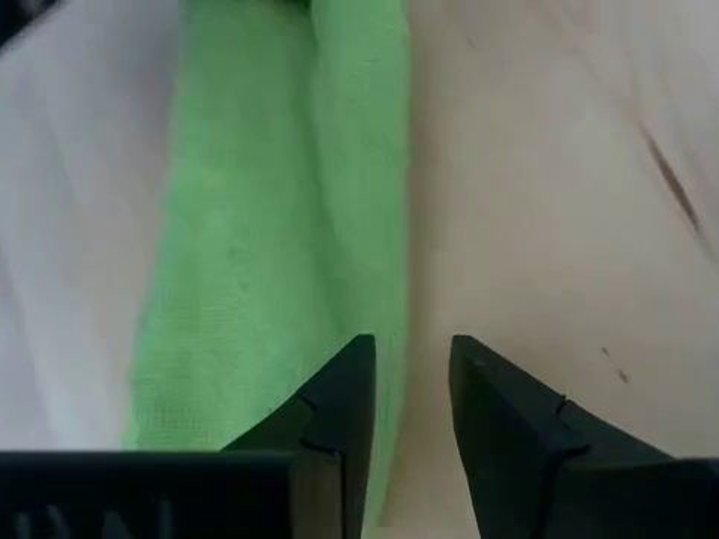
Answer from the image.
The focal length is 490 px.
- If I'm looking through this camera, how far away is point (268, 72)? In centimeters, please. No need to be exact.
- 17 cm.
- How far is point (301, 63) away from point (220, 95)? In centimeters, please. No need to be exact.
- 3 cm.
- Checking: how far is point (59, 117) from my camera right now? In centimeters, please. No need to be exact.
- 22 cm.
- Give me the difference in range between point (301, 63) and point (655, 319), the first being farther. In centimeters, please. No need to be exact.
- 4 cm.
